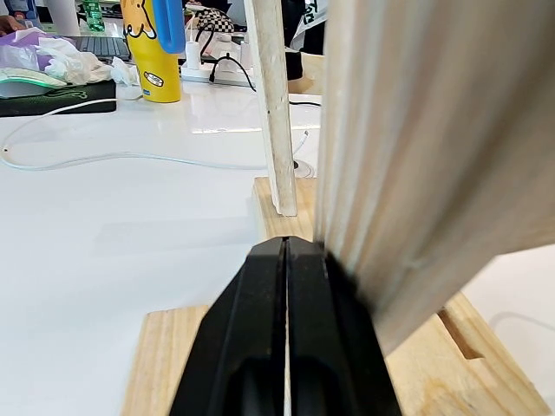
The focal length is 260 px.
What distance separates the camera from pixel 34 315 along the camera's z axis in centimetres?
16.6

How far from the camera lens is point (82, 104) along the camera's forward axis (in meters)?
0.428

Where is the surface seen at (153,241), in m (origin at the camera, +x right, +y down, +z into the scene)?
(-0.112, 0.012, 0.226)

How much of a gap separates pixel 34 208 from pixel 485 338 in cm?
37.1

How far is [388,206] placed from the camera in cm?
6.3

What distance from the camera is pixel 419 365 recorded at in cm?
14.7

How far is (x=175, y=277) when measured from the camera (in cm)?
20.0

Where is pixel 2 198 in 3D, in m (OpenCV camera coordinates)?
(-0.263, -0.027, 0.243)

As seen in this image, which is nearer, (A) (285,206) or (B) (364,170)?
(B) (364,170)

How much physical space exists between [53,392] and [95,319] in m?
0.043

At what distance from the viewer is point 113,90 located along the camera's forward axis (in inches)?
19.89

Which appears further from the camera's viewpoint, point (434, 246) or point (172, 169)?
point (172, 169)

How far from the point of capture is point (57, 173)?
0.927ft

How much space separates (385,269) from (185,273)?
0.173 m

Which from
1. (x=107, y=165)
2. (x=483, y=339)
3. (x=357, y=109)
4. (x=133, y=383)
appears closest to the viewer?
(x=357, y=109)

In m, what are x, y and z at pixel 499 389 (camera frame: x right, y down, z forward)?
(0.118, 0.089, 0.142)

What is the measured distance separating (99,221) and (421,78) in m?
0.267

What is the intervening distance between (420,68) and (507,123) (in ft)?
0.058

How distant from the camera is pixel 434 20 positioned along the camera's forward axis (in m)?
0.042

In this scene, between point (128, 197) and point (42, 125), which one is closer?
point (128, 197)

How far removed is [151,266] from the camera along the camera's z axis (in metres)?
0.205

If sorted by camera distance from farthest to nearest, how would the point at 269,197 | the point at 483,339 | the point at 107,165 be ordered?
the point at 107,165 > the point at 269,197 > the point at 483,339

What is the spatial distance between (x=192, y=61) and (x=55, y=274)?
1.966ft
